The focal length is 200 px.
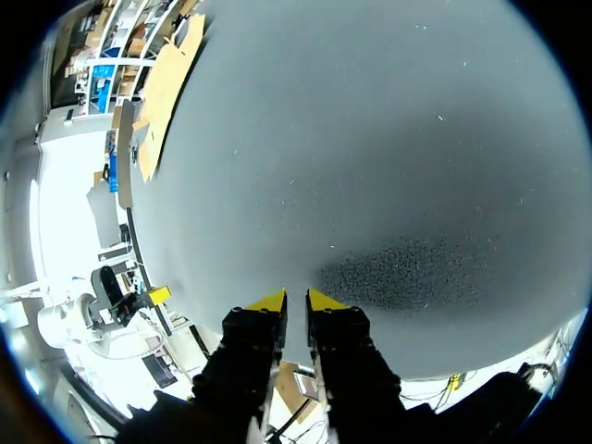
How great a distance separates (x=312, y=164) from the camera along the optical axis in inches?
4.56

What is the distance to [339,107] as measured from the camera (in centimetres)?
9.8

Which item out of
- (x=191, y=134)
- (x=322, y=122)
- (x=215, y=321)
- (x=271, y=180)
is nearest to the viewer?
(x=322, y=122)

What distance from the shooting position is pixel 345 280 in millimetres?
117

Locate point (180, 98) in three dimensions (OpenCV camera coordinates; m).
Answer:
(-0.179, -0.190, 0.214)

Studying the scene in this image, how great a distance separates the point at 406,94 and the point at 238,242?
0.172 m

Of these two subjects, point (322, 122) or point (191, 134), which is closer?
point (322, 122)

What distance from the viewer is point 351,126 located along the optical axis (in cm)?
9.7

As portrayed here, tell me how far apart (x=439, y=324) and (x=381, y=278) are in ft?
0.170

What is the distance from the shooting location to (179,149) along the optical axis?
0.223 m

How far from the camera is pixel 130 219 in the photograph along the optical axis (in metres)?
1.007

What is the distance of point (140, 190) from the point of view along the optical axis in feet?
1.465

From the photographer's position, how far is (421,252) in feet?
0.288

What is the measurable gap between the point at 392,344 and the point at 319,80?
0.599 feet

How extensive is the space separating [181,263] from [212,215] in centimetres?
15.8

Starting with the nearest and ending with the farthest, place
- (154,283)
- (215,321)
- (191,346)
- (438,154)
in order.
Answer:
(438,154), (215,321), (154,283), (191,346)

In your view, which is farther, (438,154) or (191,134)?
(191,134)

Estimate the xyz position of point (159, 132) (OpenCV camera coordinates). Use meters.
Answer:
(-0.265, -0.172, 0.275)

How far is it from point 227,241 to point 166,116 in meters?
0.274

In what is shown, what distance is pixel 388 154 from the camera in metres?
0.089

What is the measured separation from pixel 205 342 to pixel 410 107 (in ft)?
12.515

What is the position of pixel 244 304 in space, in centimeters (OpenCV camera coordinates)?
(-5.6, 8.7, 18.9)

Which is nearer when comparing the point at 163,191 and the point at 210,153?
the point at 210,153
